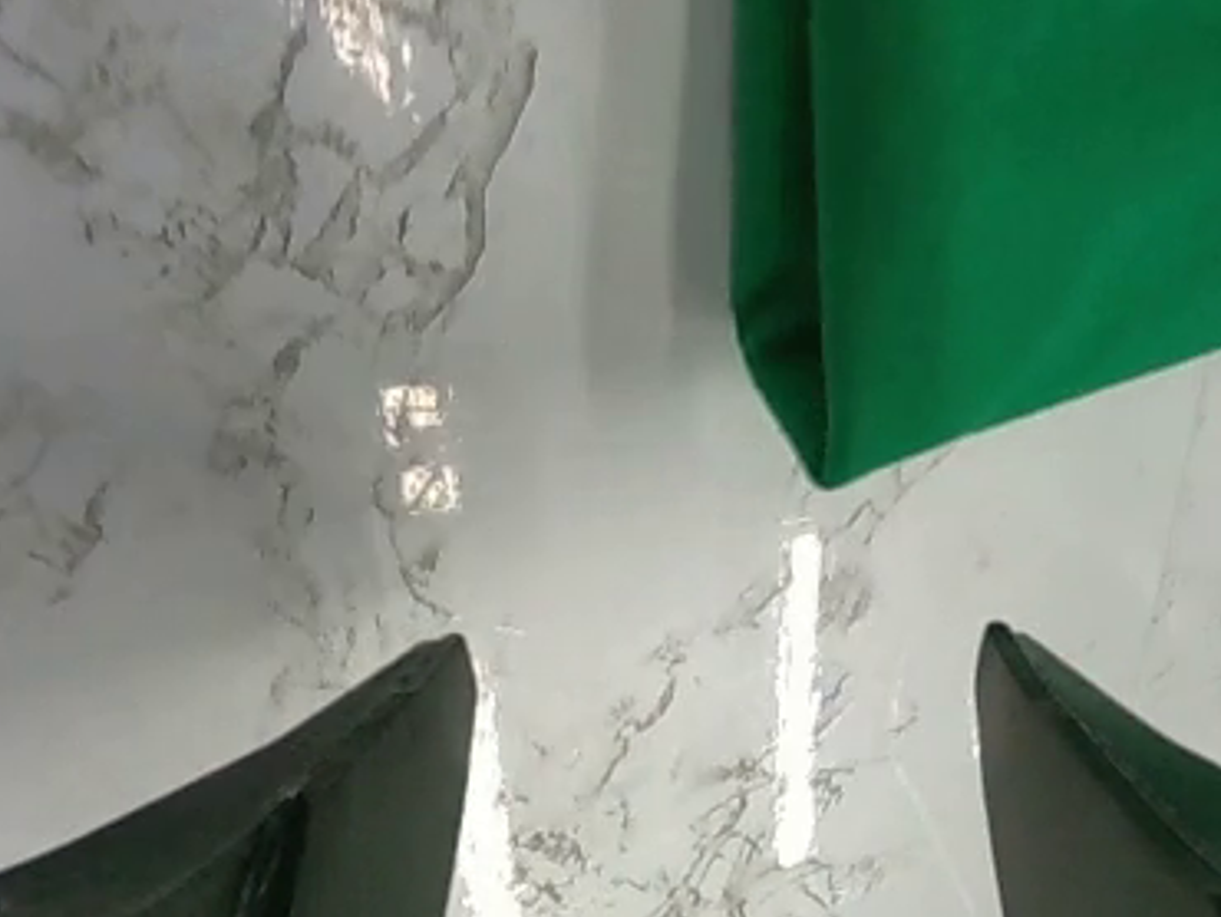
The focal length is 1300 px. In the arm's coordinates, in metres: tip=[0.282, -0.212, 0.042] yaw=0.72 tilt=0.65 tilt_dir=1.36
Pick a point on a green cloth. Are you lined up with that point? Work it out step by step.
Green cloth: pixel (1163, 24)
Spot straight below the gripper: (590, 537)
Gap right in the picture ≈ 0.067 m
Gap up in the picture ≈ 0.063 m
Picture right, in the arm's axes = (cos(yaw), sin(yaw)) = (cos(0.72), sin(0.72)) = (0.752, 0.659)
Picture up, in the arm's axes = (-sin(yaw), cos(yaw)) = (-0.659, 0.752)
Move = gap right * picture right + gap up * picture up = 0.067 * (0.752, 0.659) + 0.063 * (-0.659, 0.752) = (0.009, 0.092) m
Target = tip + move = (0.282, -0.212) + (0.009, 0.092) = (0.291, -0.120) m
Length of the move = sqrt(0.009^2 + 0.092^2) = 0.092 m
Lined up (within 0.02 m)? 0.092 >= 0.02, so no
